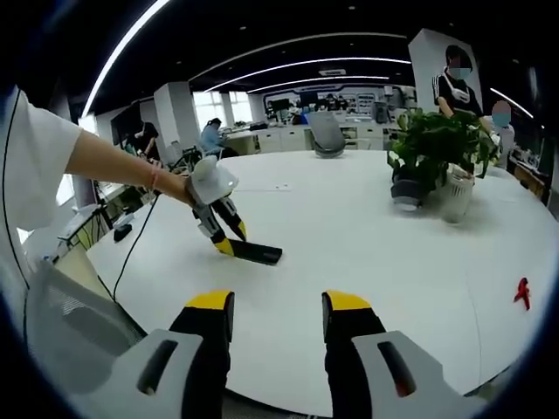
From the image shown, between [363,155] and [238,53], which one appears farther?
[238,53]

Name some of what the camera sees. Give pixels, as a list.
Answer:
- potted green plant [434, 148]

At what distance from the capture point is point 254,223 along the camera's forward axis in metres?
0.493

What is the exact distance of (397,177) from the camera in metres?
0.476

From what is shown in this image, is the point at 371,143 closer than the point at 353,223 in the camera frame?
No

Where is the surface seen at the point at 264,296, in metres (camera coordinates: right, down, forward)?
(-0.024, 0.149, 0.285)

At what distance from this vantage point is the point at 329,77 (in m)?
4.060

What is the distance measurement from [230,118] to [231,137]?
2369 mm

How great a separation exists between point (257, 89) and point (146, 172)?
18.989 ft

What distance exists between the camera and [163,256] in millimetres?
416

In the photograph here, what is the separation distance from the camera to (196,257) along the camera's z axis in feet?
1.305

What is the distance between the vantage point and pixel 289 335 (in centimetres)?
21.5

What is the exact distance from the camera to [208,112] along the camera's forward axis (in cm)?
430.4

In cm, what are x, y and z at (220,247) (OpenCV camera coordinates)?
(-12.0, 8.1, 36.3)

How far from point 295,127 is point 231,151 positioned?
105.9 cm

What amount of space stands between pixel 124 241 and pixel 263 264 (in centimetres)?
57.6

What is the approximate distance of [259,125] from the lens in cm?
333.3

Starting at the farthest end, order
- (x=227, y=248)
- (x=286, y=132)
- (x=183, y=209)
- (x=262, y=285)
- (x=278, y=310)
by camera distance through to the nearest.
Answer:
(x=286, y=132), (x=183, y=209), (x=227, y=248), (x=262, y=285), (x=278, y=310)
